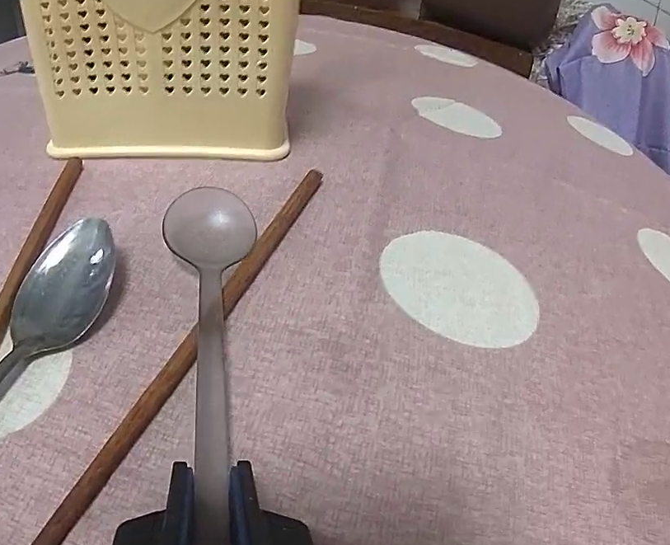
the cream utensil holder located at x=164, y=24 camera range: 20.5 cm
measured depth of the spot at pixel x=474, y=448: 14.7 cm
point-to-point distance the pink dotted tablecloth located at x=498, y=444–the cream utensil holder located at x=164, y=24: 21.7 cm
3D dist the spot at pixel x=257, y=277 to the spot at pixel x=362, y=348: 4.9 cm
